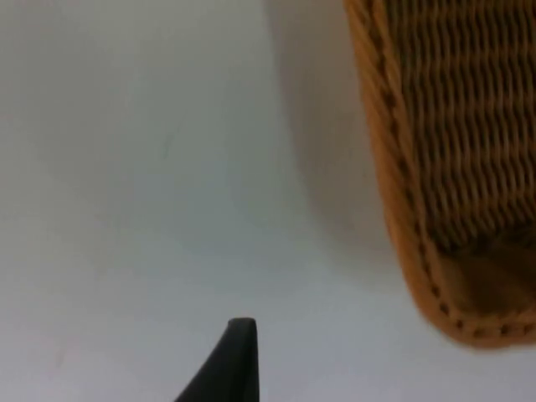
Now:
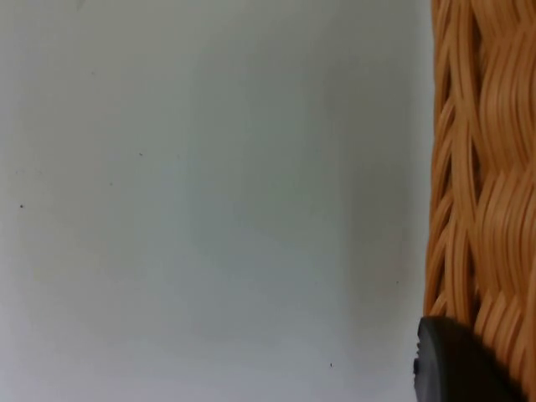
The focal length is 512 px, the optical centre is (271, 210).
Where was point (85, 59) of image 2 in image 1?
[65, 389]
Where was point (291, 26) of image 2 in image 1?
[270, 277]
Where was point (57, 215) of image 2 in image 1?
out of view
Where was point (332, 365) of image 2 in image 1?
out of view
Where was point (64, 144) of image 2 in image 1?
out of view
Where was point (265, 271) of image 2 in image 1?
out of view
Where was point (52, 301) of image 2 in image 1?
out of view
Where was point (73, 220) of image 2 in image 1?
out of view
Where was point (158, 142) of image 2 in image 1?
out of view
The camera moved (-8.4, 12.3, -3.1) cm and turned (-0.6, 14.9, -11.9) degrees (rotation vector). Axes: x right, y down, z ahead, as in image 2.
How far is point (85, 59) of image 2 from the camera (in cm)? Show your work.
In image 1: (65, 389)
Lens distortion: small
Corrected for the turn = (65, 389) rotated by (0.6, -14.9, 11.9) degrees = (-151, 343)
Disparity in y = 343 - 59 = 284 px
Pixels from centre = 343 - 210 = 133 px
Depth = (focal length · move down - pixels from centre · move ahead) / disparity = (512 · 12.3 - 133 · (-3.1)) / 284 = (6297.6 - (-412.3)) / 284 = 6709.9 / 284 = 23.6 cm
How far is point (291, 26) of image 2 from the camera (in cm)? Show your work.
In image 1: (270, 277)
Lens distortion: small
Corrected for the turn = (270, 277) rotated by (0.6, -14.9, 11.9) degrees = (121, 258)
Disparity in y = 258 - 26 = 232 px
Pixels from centre = 258 - 210 = 48 px
Depth = (focal length · move down - pixels from centre · move ahead) / disparity = (512 · 12.3 - 48 · (-3.1)) / 232 = (6297.6 - (-148.8)) / 232 = 6446.4 / 232 = 27.8 cm
